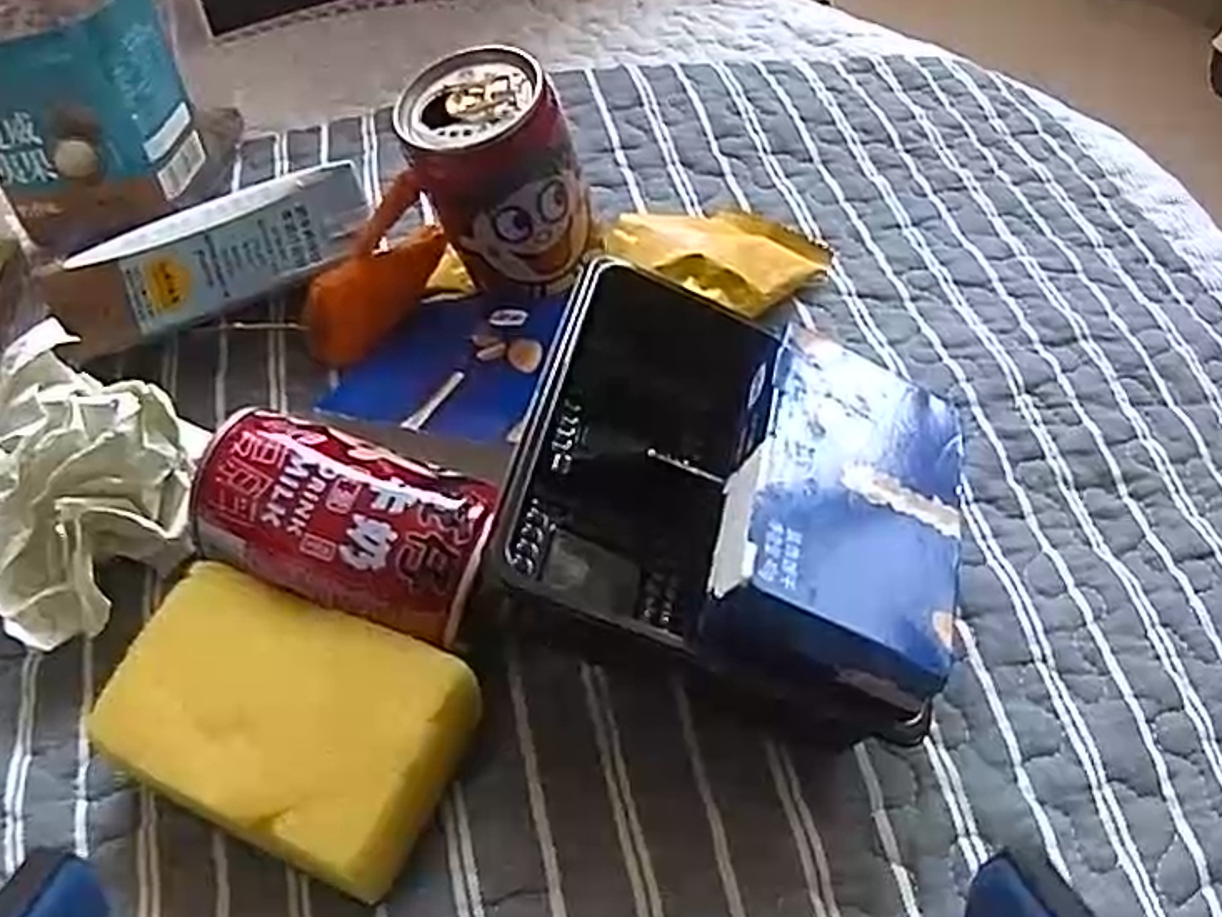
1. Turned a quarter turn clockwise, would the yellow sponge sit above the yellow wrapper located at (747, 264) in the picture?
yes
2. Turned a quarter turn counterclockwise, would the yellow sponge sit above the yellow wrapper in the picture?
no
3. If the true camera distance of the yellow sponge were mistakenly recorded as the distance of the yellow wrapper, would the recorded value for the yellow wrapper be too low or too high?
too low
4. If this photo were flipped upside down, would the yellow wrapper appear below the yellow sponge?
yes
